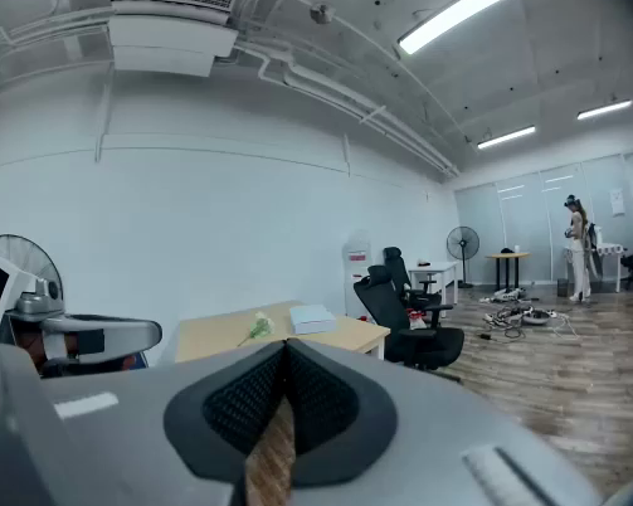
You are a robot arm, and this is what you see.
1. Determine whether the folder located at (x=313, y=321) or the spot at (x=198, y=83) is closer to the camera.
the folder located at (x=313, y=321)
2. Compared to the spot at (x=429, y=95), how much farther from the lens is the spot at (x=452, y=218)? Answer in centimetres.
183 cm
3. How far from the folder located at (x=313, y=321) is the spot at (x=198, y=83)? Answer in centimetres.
236 cm
